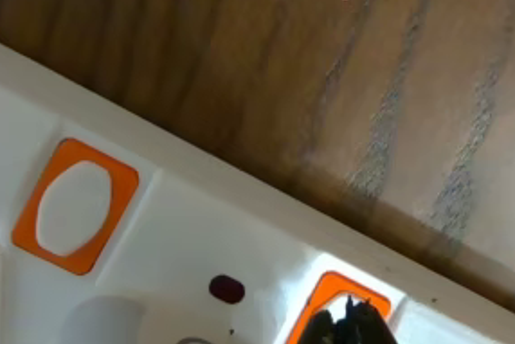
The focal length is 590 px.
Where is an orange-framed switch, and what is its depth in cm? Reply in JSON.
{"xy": [76, 152], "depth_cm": 10.7}
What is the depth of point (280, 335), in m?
0.115
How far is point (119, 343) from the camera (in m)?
0.088
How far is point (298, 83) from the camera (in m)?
0.123
